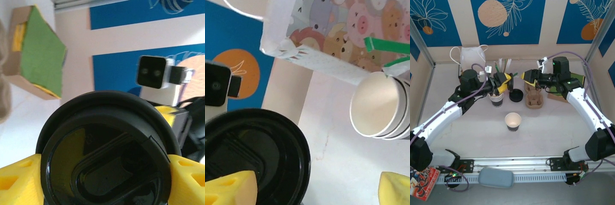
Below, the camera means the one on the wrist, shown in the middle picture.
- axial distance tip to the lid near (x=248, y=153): 4.9 centimeters
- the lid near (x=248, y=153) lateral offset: 4.6 centimeters to the left
